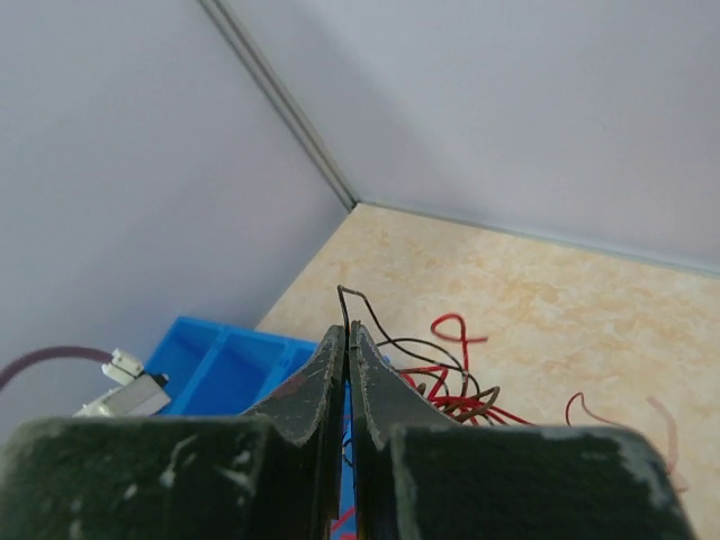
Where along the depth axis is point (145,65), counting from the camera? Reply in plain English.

It's 66.1 cm away.

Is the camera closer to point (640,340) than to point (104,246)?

Yes.

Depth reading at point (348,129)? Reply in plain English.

It's 77.6 cm away.

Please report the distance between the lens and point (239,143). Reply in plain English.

The depth is 78.7 cm.

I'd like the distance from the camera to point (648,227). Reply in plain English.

The camera is 52.4 cm from point (648,227).

